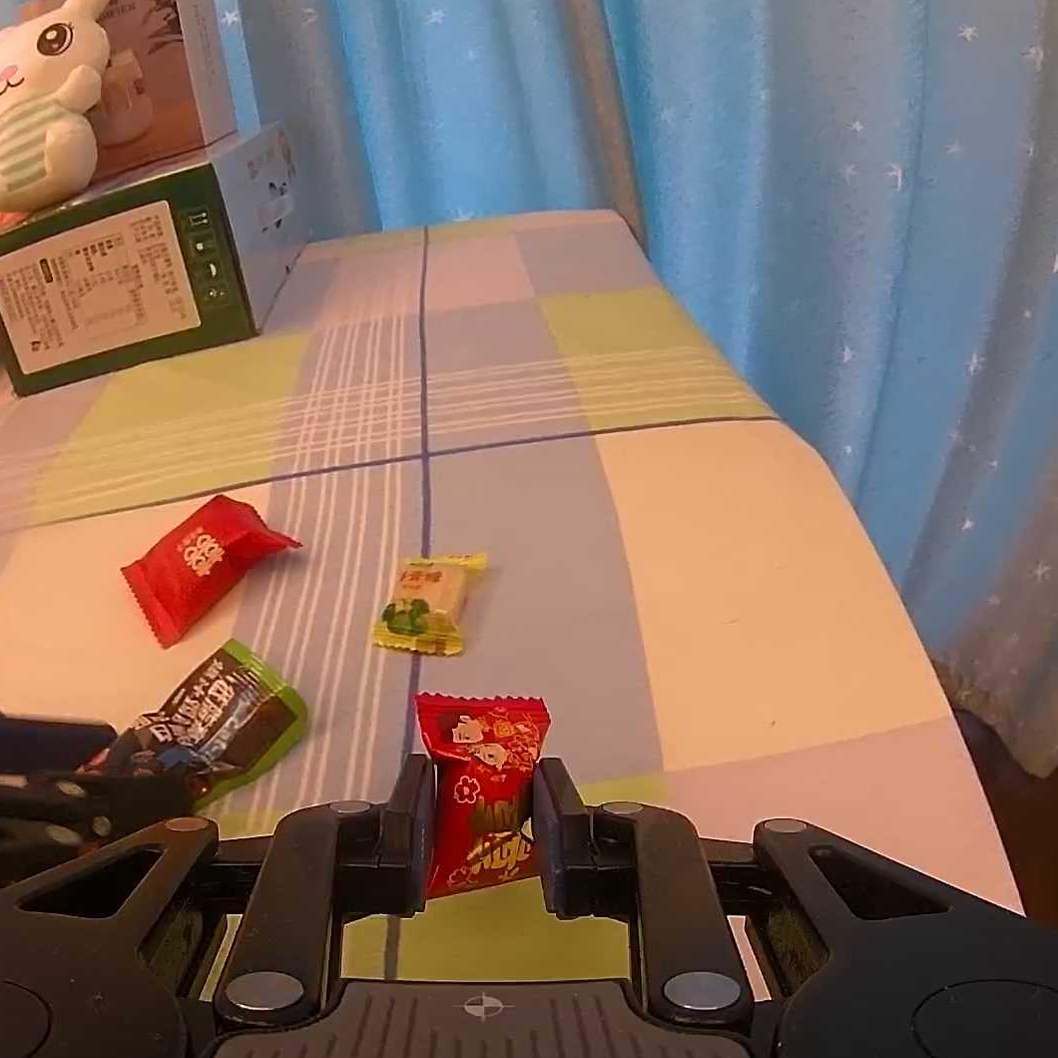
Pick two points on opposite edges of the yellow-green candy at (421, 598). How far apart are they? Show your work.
Physical size ~ 2.6 cm
Edge pixels: (392, 590), (462, 610)
Size in the image = sqrt((462 - 392)**2 + (610 - 590)**2) = 73 px
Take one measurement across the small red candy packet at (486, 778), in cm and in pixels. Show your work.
Physical size ~ 3.8 cm
Edge pixels: (482, 698), (493, 887)
Size in the image = sqrt((493 - 482)**2 + (887 - 698)**2) = 189 px
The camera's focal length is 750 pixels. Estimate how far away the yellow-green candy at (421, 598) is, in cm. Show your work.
Distance = focal length * physical size / size in the image = 750 * 2.6 / 73 = 26.7 cm
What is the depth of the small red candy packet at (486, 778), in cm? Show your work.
Distance = focal length * physical size / size in the image = 750 * 3.8 / 189 = 15.1 cm
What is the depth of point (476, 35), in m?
0.593
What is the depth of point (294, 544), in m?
0.289
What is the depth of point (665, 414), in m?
0.339
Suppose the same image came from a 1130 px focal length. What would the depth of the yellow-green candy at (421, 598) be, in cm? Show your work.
Distance = focal length * physical size / size in the image = 1130 * 2.6 / 73 = 40.2 cm
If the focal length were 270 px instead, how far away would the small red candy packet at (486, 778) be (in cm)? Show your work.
Distance = focal length * physical size / size in the image = 270 * 3.8 / 189 = 5.4 cm
